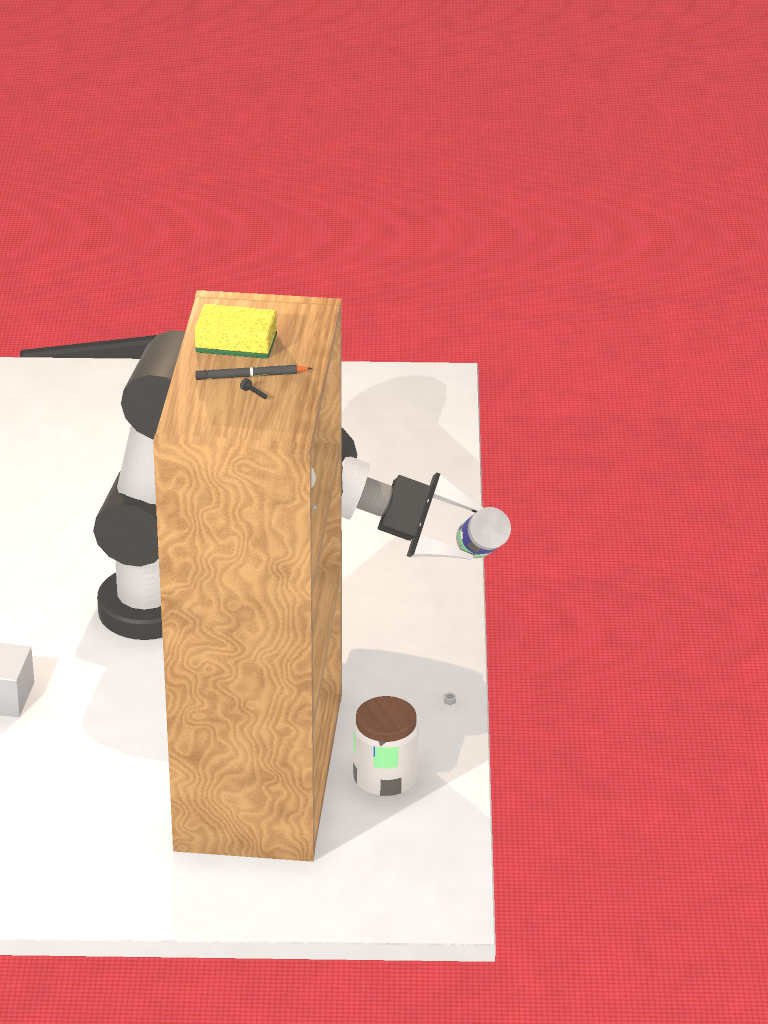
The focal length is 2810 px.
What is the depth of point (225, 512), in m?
3.25
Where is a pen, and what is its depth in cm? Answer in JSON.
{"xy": [249, 372], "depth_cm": 330.2}
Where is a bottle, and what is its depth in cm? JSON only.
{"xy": [483, 532], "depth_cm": 369.9}
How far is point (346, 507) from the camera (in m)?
3.71
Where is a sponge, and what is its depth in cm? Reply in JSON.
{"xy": [236, 331], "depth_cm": 332.6}
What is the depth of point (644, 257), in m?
6.59
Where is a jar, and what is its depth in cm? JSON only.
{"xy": [385, 746], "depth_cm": 360.1}
